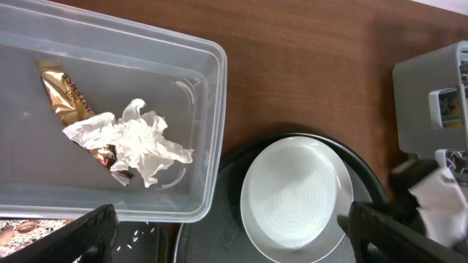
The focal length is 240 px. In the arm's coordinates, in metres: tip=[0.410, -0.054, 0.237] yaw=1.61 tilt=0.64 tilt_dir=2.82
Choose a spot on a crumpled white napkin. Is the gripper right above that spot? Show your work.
Crumpled white napkin: at (135, 139)
Spot straight below the gripper: (187, 179)
Offset right in the picture ≈ -0.065 m
Offset up in the picture ≈ 0.049 m
Picture right, in the arm's axes = (cos(yaw), sin(yaw)) = (cos(1.61), sin(1.61)) = (-0.039, 0.999)
Picture up, in the arm's axes = (-sin(yaw), cos(yaw)) = (-0.999, -0.039)
Move = offset right × picture right + offset up × picture up = -0.065 × (-0.039, 0.999) + 0.049 × (-0.999, -0.039) = (-0.046, -0.067) m
Target = tip + move = (0.410, -0.054) + (-0.046, -0.067) = (0.364, -0.121) m
Length of the move = √((-0.046)² + (-0.067)²) = 0.081 m
Lined up (within 0.02 m)? 0.081 ≥ 0.02, so no
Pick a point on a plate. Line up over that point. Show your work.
Plate: at (297, 197)
Spot straight below the gripper: (187, 179)
Offset right in the picture ≈ 0.169 m
Offset up in the picture ≈ -0.029 m
Picture right, in the arm's axes = (cos(yaw), sin(yaw)) = (cos(1.61), sin(1.61)) = (-0.039, 0.999)
Picture up, in the arm's axes = (-sin(yaw), cos(yaw)) = (-0.999, -0.039)
Move = offset right × picture right + offset up × picture up = 0.169 × (-0.039, 0.999) + (-0.029) × (-0.999, -0.039) = (0.022, 0.170) m
Target = tip + move = (0.410, -0.054) + (0.022, 0.170) = (0.432, 0.116) m
Length of the move = √(0.022² + 0.170²) = 0.171 m
Lined up to begin with (within 0.02 m)? 0.171 ≥ 0.02, so no
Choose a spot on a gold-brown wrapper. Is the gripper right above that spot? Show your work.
Gold-brown wrapper: at (65, 93)
Spot straight below the gripper: (187, 179)
Offset right in the picture ≈ -0.148 m
Offset up in the picture ≈ 0.102 m
Picture right, in the arm's axes = (cos(yaw), sin(yaw)) = (cos(1.61), sin(1.61)) = (-0.039, 0.999)
Picture up, in the arm's axes = (-sin(yaw), cos(yaw)) = (-0.999, -0.039)
Move = offset right × picture right + offset up × picture up = -0.148 × (-0.039, 0.999) + 0.102 × (-0.999, -0.039) = (-0.096, -0.152) m
Target = tip + move = (0.410, -0.054) + (-0.096, -0.152) = (0.314, -0.206) m
Length of the move = √((-0.096)² + (-0.152)²) = 0.180 m
Lined up (within 0.02 m)? 0.180 ≥ 0.02, so no
